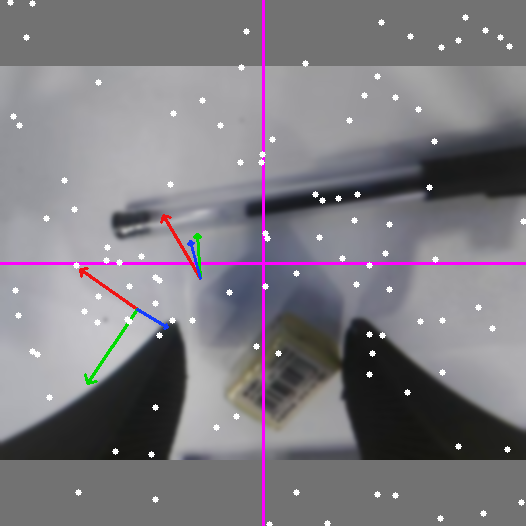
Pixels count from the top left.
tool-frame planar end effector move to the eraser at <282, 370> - Right: 0.01 metres / down: 0.01 metres
